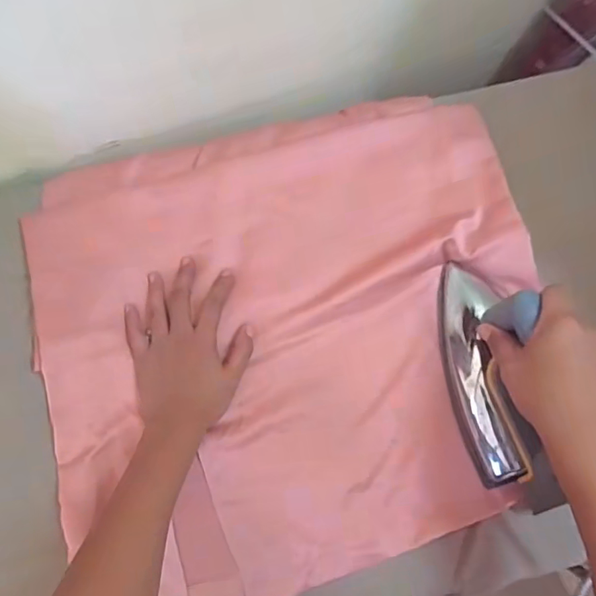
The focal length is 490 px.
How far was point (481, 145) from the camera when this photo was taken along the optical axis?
20.90 inches

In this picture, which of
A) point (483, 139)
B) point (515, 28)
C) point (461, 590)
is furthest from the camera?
point (515, 28)

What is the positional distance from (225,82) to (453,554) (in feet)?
1.692

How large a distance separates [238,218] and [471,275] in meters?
0.234

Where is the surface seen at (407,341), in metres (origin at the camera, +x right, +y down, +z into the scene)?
(0.101, 0.043, 0.476)

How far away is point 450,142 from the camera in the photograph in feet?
1.752

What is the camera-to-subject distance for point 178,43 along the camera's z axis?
0.519 metres

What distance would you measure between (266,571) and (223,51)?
1.675 ft

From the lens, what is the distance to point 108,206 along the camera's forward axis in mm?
492

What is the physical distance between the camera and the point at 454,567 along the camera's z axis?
0.424 meters

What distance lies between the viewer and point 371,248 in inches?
19.68

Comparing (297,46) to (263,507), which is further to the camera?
(297,46)

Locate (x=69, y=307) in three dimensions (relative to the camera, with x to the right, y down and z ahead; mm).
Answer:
(-219, 9, 451)

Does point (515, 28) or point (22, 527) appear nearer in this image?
point (22, 527)

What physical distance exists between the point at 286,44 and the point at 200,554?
1.691ft

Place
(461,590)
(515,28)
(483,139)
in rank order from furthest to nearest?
(515,28)
(483,139)
(461,590)

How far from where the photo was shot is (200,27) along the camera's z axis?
522 mm

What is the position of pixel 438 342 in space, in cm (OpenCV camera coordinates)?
(13.2, 4.5, 48.3)

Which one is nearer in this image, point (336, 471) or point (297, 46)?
point (336, 471)

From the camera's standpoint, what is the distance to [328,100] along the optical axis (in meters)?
0.577

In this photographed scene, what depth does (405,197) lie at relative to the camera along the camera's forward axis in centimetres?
51.9

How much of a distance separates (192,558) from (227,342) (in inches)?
7.79

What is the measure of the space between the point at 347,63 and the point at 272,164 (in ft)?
0.484
